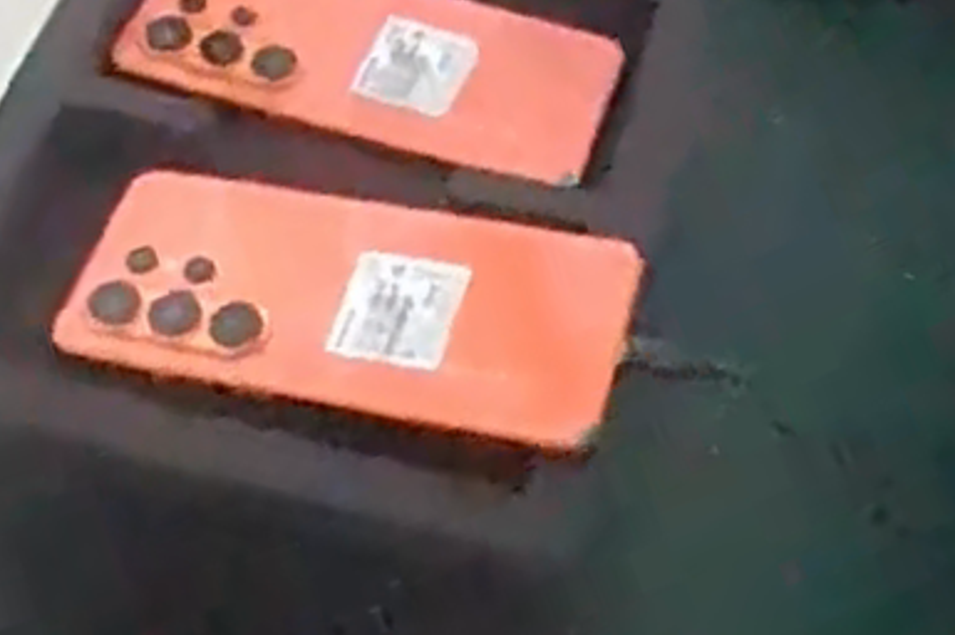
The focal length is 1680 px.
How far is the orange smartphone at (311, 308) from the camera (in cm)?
51.2
